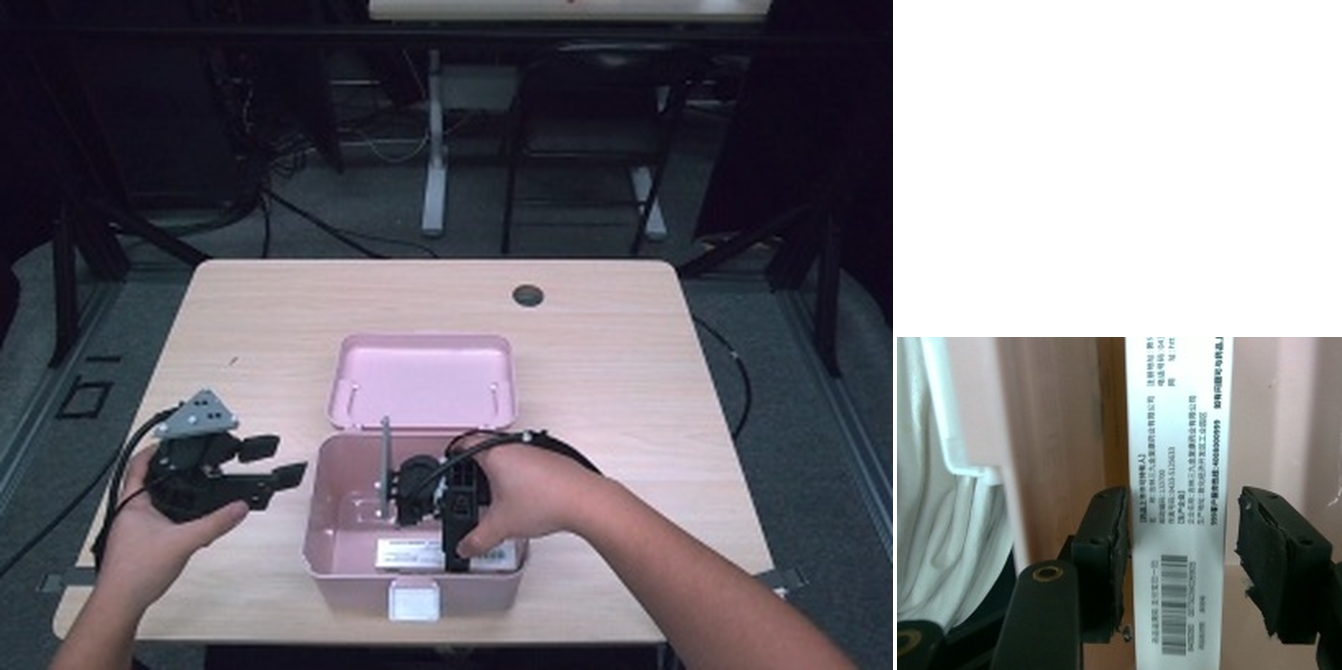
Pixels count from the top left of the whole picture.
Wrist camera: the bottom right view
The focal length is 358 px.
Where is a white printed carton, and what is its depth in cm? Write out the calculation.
Location: (1178, 419)
Edges: (1130, 490), (1225, 490)
Size in the image = 1225 - 1130 = 95 px
Real size ~ 2.7 cm
Distance from the camera = focal length * real size / size in the image = 358 * 2.7 / 95 = 10.2 cm
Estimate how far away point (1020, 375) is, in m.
0.076
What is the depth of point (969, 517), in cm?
27.1
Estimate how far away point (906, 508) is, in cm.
22.2
